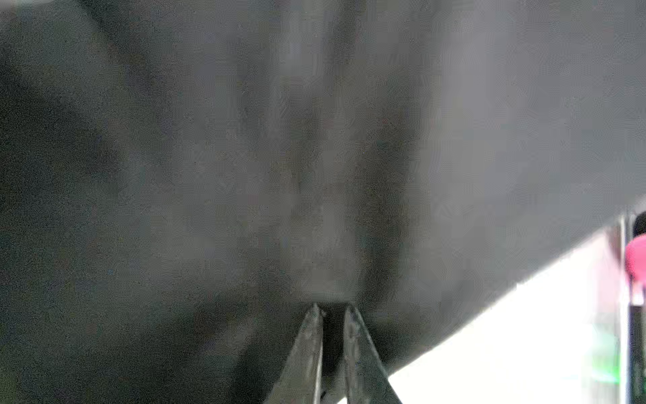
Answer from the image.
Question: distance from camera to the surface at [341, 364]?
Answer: 0.096 metres

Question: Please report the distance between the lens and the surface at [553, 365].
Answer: 0.191 metres

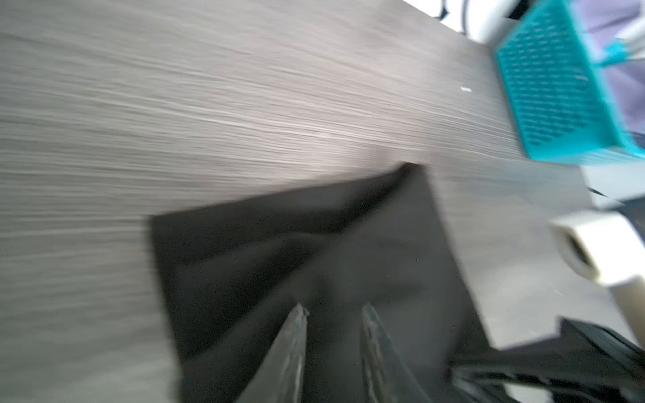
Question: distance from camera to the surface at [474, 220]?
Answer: 0.265 metres

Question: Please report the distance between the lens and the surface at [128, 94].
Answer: 0.134 metres

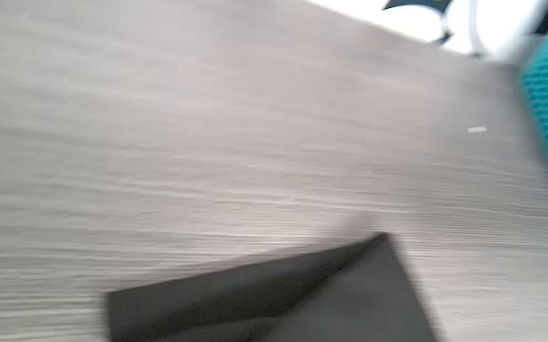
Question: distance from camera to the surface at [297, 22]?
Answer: 0.365 metres

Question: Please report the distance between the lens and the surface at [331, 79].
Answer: 0.350 metres

